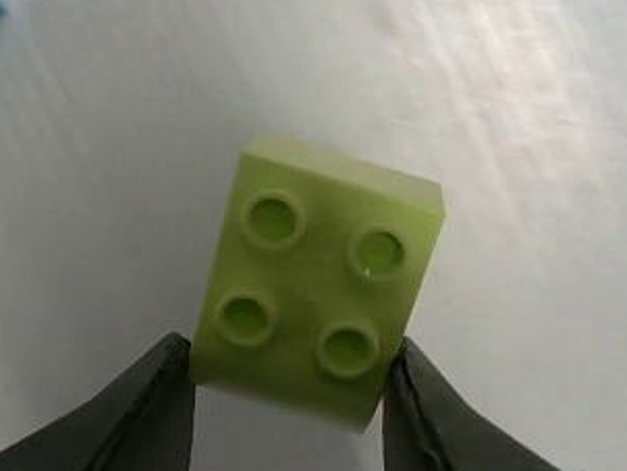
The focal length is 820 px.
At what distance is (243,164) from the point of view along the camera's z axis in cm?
12.7

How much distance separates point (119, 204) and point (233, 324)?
72 mm

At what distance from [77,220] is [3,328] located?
0.03m

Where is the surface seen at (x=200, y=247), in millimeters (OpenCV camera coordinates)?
(-27, 3, 195)

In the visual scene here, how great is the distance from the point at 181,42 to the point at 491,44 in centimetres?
7.0

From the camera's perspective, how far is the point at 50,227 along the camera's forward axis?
0.639 feet

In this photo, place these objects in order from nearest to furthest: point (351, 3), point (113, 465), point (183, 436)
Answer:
point (113, 465), point (183, 436), point (351, 3)

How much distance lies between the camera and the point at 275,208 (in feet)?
0.42

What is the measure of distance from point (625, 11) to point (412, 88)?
0.05m

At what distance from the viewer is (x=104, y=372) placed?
201mm

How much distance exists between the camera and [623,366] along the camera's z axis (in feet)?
0.64

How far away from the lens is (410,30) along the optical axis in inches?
7.28

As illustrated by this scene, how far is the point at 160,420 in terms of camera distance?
4.41 inches

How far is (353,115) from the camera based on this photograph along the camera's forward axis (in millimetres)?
188

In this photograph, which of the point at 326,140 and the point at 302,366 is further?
the point at 326,140

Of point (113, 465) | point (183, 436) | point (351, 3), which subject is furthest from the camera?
point (351, 3)

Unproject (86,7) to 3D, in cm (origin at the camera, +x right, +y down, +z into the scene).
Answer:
(-5.1, -5.2, 18.6)

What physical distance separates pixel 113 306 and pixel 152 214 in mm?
25

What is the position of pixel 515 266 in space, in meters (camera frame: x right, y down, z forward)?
(0.048, 0.008, 0.193)

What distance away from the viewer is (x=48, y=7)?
7.34 inches

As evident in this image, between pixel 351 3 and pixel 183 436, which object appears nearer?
pixel 183 436

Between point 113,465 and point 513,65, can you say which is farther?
point 513,65

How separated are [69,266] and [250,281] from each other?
8.1 cm
